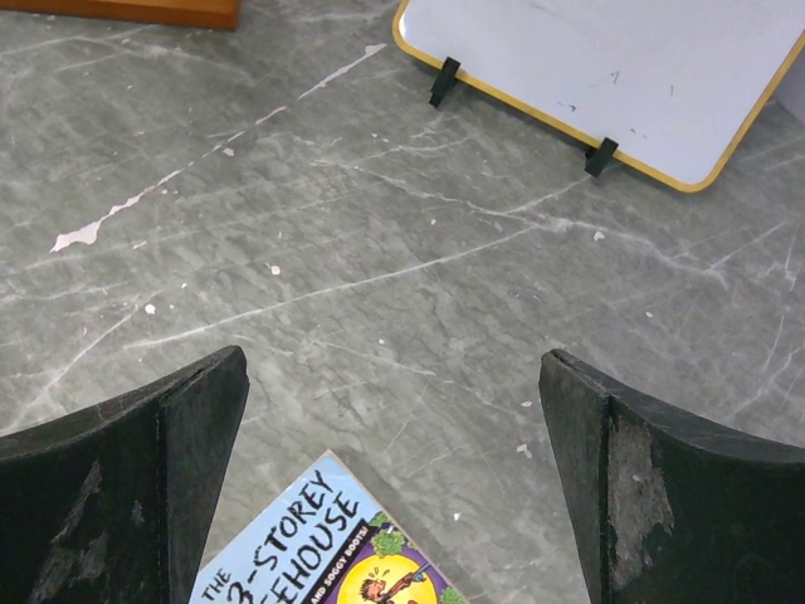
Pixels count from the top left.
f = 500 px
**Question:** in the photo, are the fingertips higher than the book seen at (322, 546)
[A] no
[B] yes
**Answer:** B

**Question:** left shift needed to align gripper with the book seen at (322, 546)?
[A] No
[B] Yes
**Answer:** B

